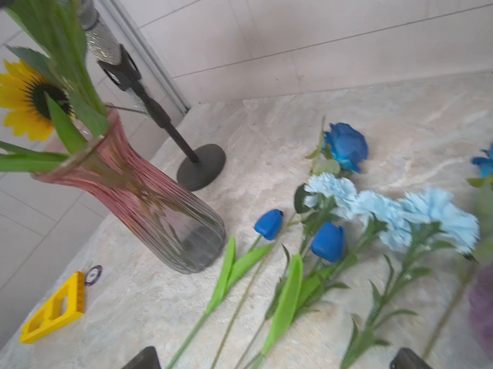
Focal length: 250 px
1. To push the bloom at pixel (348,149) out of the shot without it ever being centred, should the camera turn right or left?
left
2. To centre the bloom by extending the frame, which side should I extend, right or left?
right
